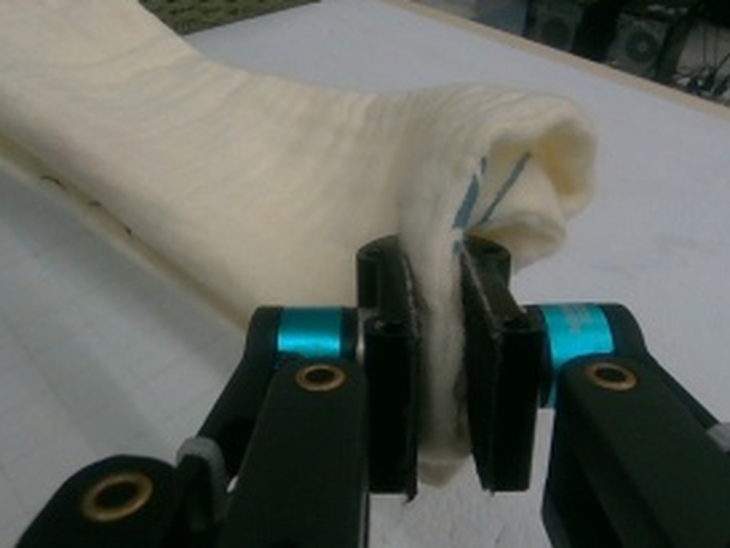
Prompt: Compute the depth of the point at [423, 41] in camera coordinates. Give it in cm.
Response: 47.0 centimeters

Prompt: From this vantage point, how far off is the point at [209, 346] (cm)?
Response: 22.4 centimeters

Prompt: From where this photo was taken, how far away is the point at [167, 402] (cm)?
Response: 20.5 centimeters

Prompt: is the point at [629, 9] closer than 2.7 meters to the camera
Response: Yes

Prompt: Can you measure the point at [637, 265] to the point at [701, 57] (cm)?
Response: 242.6 centimeters

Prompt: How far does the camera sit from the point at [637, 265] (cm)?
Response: 26.7 centimeters

